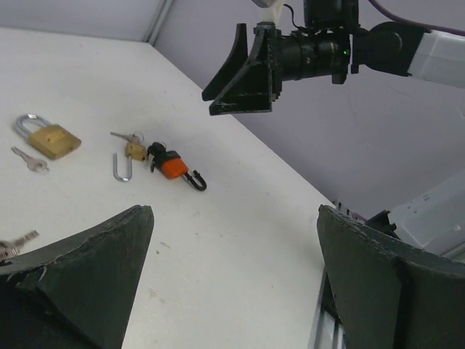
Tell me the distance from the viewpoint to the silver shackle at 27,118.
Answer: 37.8cm
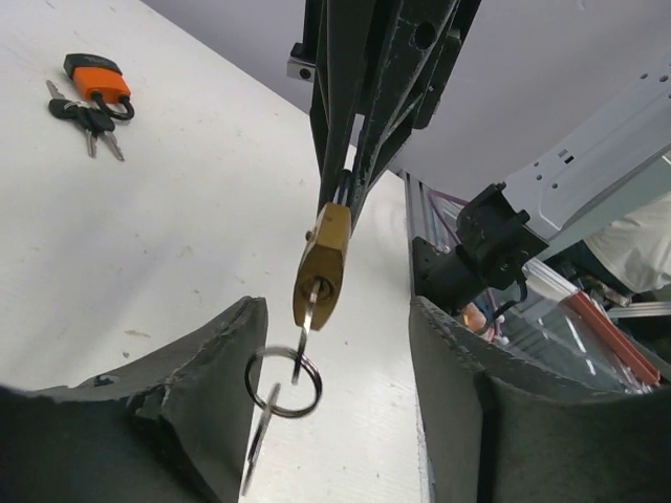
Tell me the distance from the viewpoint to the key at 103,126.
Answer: 34.9cm
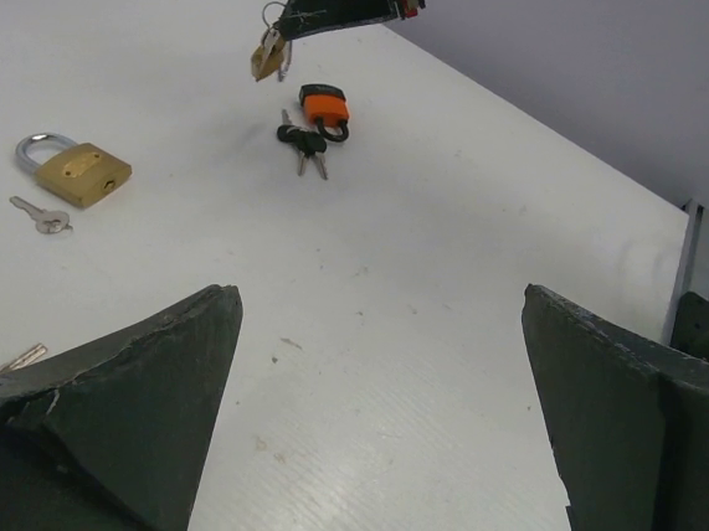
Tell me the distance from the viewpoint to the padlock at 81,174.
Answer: 33.9cm
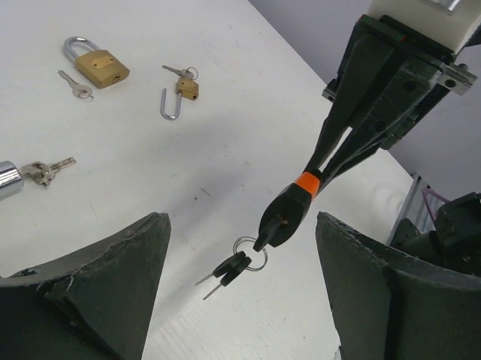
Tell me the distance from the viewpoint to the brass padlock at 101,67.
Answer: 34.4cm
